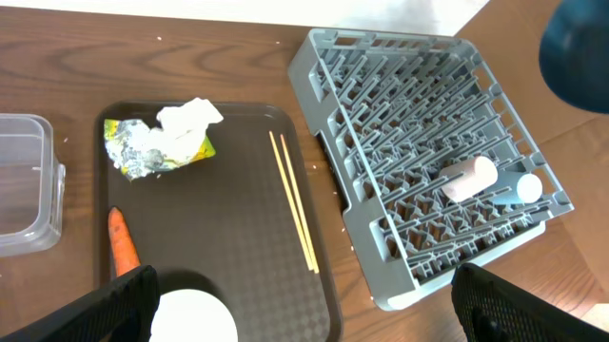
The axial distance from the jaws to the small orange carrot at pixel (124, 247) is 21.9 centimeters.
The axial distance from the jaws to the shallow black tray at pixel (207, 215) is 29.9 centimeters.
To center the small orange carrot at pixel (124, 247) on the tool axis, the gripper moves 21.9 centimeters to the left and 17.2 centimeters down.
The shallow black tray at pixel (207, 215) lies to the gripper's left.
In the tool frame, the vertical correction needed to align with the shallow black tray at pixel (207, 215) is 17.9 centimeters down.
